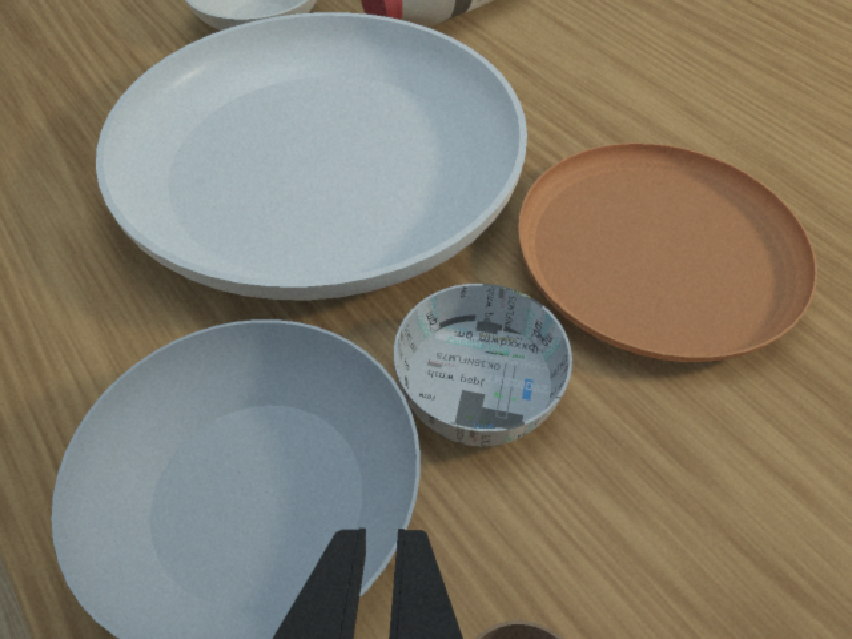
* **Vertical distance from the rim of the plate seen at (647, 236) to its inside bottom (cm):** 1 cm
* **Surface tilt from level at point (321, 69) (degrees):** 23 deg
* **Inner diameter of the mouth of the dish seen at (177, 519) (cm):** 13 cm
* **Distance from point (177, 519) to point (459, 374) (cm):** 13 cm
